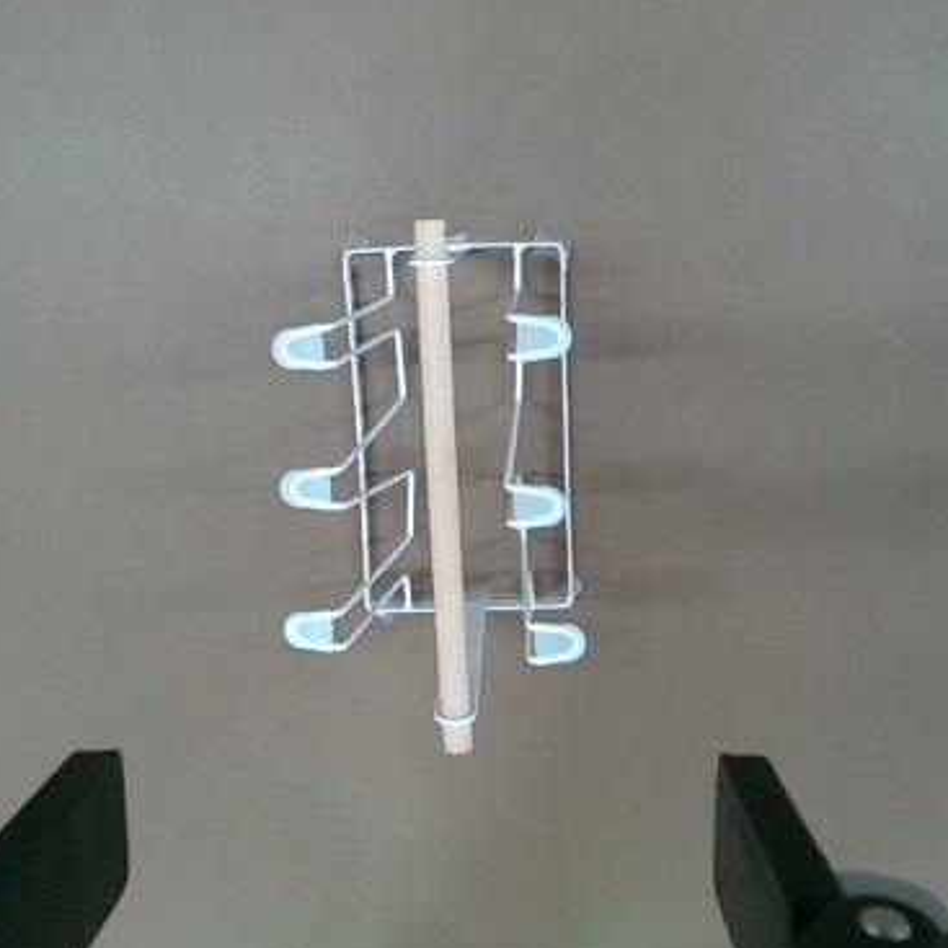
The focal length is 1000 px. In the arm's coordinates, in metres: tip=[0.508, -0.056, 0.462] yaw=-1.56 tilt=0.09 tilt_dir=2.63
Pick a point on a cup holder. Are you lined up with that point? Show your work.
Cup holder: at (437, 466)
Spot straight below the gripper: (499, 416)
Error right in the picture ≈ -0.023 m
Error up in the picture ≈ 0.003 m
Picture right, in the arm's axes = (cos(yaw), sin(yaw)) = (cos(-1.56), sin(-1.56)) = (0.011, -1.000)
Picture up, in the arm's axes = (-sin(yaw), cos(yaw)) = (1.000, 0.011)
Move = error right × picture right + error up × picture up = -0.023 × (0.011, -1.000) + 0.003 × (1.000, 0.011) = (0.003, 0.023) m
Goal = tip + move = (0.508, -0.056) + (0.003, 0.023) = (0.511, -0.033) m
Length of the move = √(0.003² + 0.023²) = 0.023 m
Lined up (within 0.02 m)? 0.023 ≥ 0.02, so no
